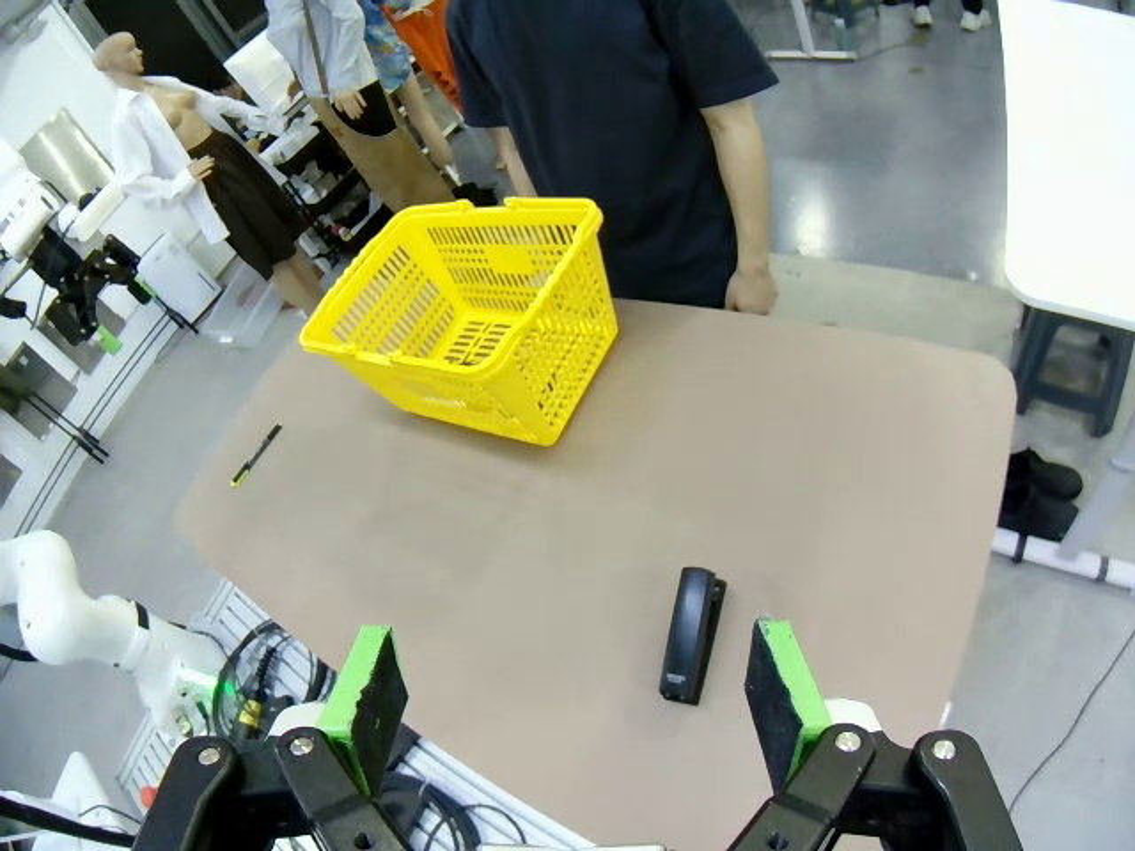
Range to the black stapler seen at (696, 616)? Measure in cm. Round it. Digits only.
53

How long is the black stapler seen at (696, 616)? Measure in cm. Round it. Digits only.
12

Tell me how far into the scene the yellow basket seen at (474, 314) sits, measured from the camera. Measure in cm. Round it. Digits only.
95

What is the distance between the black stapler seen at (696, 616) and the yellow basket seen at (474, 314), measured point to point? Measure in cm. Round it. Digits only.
59

